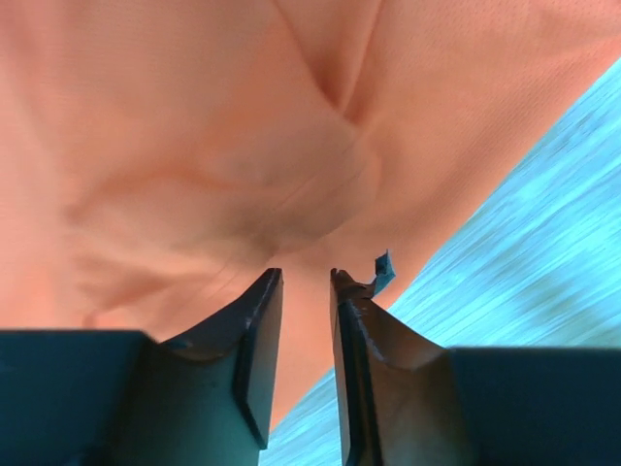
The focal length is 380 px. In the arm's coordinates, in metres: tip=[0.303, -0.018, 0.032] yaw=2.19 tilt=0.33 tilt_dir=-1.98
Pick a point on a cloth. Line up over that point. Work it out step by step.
Cloth: pixel (195, 145)
Spot straight below the gripper: (315, 244)
Error right in the image ≈ -0.045 m
Error up in the image ≈ 0.045 m
Image right, in the arm's axes = (cos(yaw), sin(yaw)) = (cos(2.19), sin(2.19)) = (-0.580, 0.814)
Image up, in the arm's axes = (-sin(yaw), cos(yaw)) = (-0.814, -0.580)
Move = error right × image right + error up × image up = -0.045 × (-0.580, 0.814) + 0.045 × (-0.814, -0.580) = (-0.011, -0.063) m
Goal = tip + move = (0.303, -0.018) + (-0.011, -0.063) = (0.292, -0.081) m
Length of the move = √((-0.011)² + (-0.063)²) = 0.064 m
Lined up before moving (within 0.02 m)? 0.064 ≥ 0.02, so no
